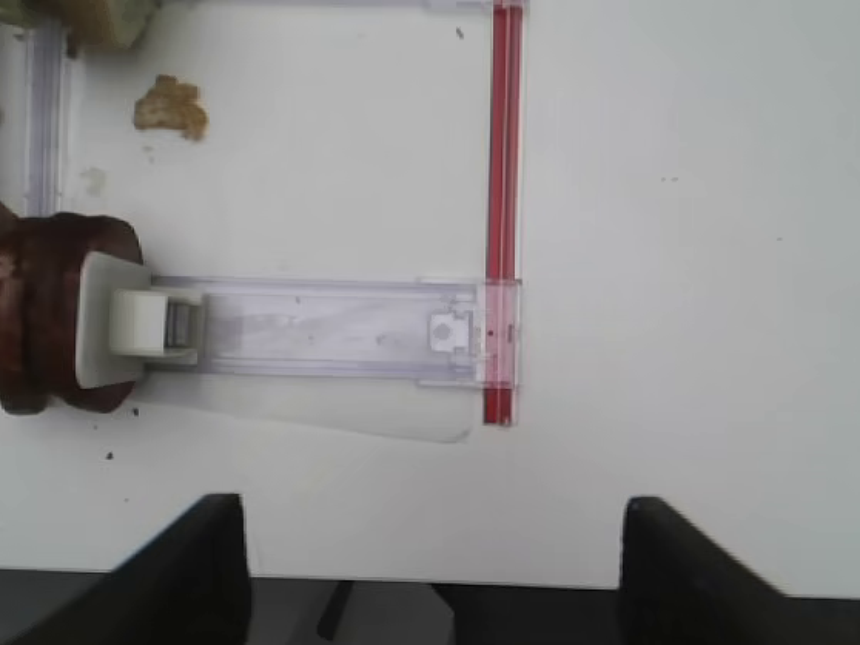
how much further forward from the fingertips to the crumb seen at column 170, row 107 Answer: 7 inches
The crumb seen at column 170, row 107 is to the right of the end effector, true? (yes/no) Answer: no
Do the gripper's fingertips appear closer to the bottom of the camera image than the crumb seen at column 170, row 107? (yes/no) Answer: yes
